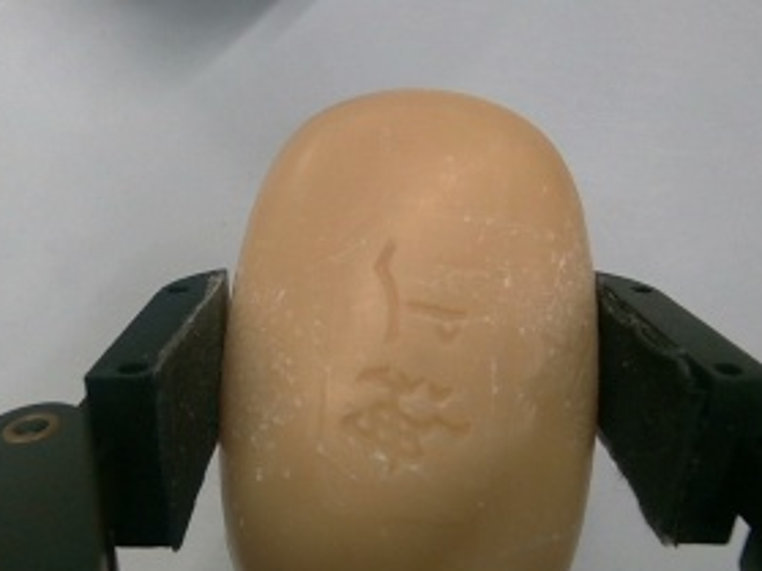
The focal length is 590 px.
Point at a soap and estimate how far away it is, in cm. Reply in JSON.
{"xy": [408, 375], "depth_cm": 8.2}
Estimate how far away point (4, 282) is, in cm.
19.1
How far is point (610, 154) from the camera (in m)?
0.190
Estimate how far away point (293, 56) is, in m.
0.203
